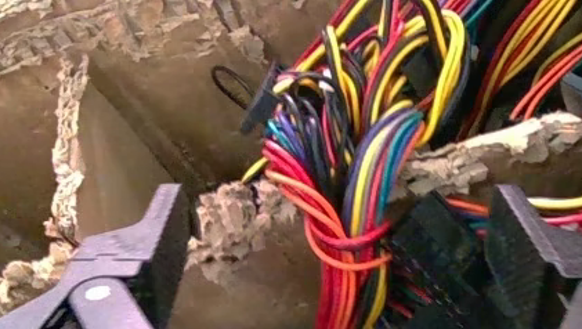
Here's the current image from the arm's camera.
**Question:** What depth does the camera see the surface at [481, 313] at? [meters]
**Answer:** Roughly 0.160 m from the viewpoint.

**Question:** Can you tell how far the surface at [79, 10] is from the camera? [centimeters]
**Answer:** Somewhere near 20.7 cm.

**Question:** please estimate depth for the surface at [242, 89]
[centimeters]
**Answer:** Close to 24.2 cm.

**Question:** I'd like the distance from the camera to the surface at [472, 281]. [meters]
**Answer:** Roughly 0.158 m from the viewpoint.

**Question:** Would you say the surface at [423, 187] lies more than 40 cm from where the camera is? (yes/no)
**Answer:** No.

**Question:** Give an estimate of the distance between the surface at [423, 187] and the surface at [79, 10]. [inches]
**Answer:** approx 5.1 in

